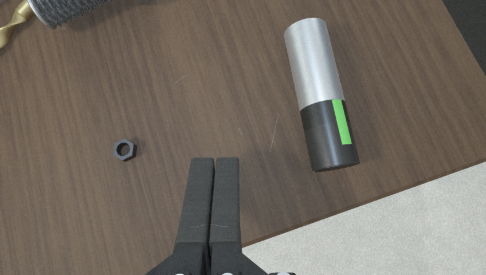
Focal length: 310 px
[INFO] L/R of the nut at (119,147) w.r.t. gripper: Left.
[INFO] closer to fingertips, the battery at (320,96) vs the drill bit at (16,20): The battery.
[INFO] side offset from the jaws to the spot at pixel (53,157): Left 8.5 centimeters.
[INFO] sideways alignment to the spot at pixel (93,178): Left 6.2 centimeters.
